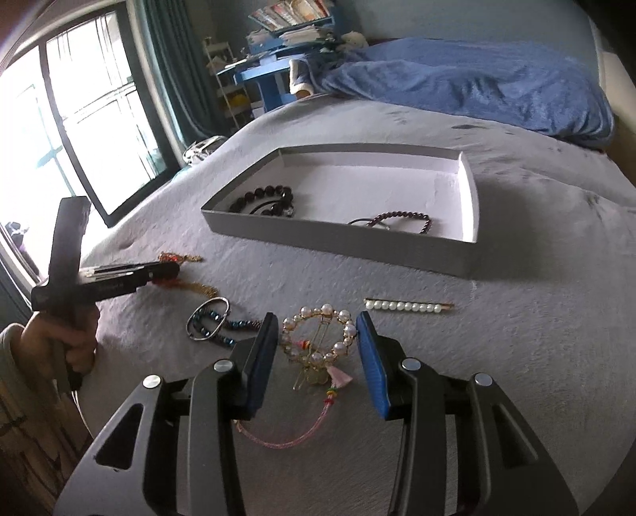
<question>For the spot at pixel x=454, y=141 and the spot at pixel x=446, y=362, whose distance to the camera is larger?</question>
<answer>The spot at pixel x=454, y=141.</answer>
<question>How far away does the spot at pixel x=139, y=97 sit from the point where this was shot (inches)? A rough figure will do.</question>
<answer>49 in.</answer>
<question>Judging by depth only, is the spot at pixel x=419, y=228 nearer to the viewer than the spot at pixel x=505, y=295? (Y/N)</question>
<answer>N.</answer>
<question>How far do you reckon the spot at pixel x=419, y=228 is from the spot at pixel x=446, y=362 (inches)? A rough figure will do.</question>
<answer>5 in.</answer>
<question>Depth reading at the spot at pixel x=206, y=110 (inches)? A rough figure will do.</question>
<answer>65 in.</answer>
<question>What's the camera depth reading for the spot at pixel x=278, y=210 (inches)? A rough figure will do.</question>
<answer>11 in.</answer>
